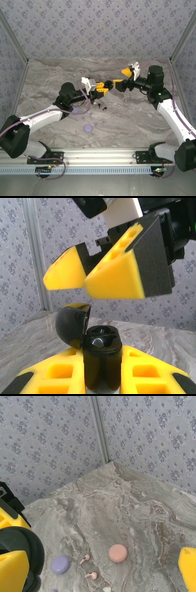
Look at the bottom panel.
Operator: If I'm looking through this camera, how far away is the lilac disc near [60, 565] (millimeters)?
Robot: Looks like 431 millimeters.
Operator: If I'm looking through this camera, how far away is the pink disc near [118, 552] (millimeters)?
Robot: Looks like 421 millimeters.
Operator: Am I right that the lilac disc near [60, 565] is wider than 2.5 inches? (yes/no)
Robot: No.
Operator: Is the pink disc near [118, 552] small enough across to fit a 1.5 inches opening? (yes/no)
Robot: No.
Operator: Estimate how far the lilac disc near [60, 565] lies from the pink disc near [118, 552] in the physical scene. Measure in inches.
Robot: Best guess: 6.2 inches.
